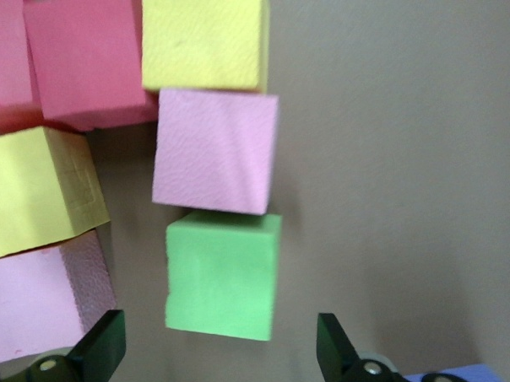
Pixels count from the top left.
A caption banner slides in from one edge of the photo. From which edge, bottom or top, must it come to cover the green block located at x=223, y=274 before the yellow block located at x=204, y=42? -> bottom
If you crop this photo a little at a time from the bottom edge, which of the pink block located at x=214, y=152 or the yellow block located at x=204, y=42 gets cut off first? -> the pink block
